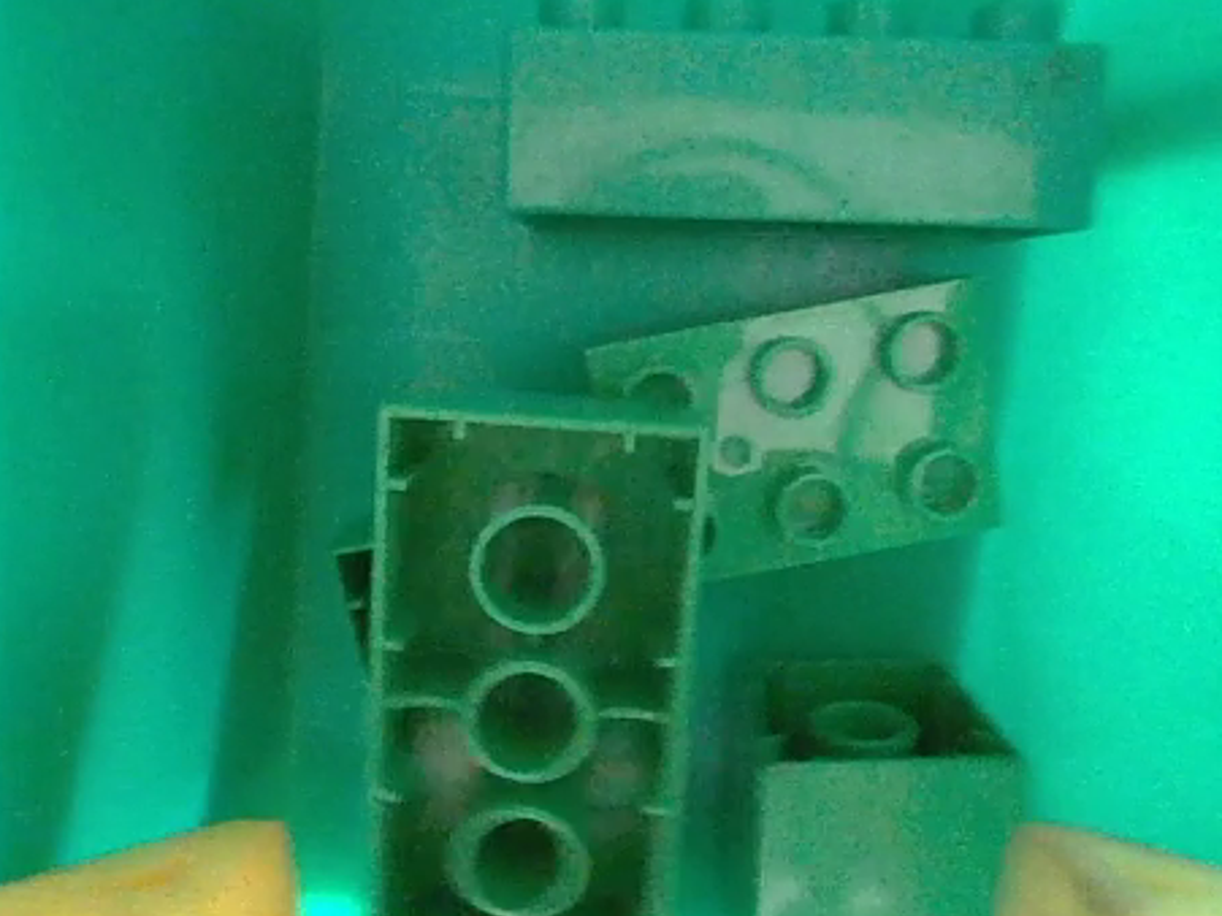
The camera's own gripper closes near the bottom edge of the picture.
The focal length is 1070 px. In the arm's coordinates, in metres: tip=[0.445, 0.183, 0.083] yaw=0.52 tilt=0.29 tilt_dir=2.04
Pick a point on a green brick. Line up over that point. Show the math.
Green brick: pixel (844, 407)
Where the gripper would land: (649, 797)
Error right in the picture ≈ 0.024 m
Error up in the picture ≈ 0.038 m
Picture right, in the arm's axes = (cos(yaw), sin(yaw)) = (cos(0.52), sin(0.52)) = (0.868, 0.497)
Picture up, in the arm's axes = (-sin(yaw), cos(yaw)) = (-0.497, 0.868)
Move = error right × picture right + error up × picture up = 0.024 × (0.868, 0.497) + 0.038 × (-0.497, 0.868) = (0.002, 0.045) m
Goal = tip + move = (0.445, 0.183) + (0.002, 0.045) = (0.447, 0.228) m
Length of the move = √(0.002² + 0.045²) = 0.045 m
Lined up before moving (within 0.02 m)? 0.045 ≥ 0.02, so no
